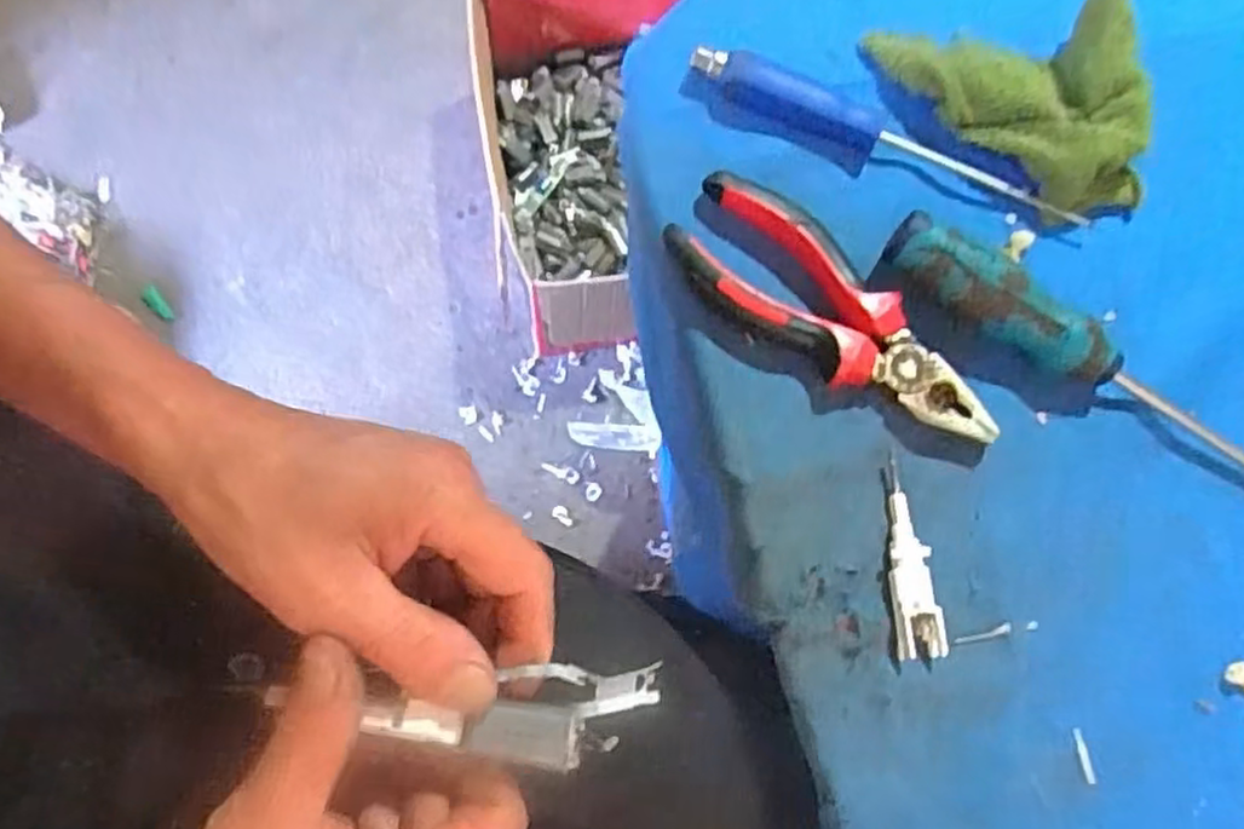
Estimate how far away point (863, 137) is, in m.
0.389
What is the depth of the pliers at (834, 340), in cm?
37.4
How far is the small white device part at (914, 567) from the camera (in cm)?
35.7
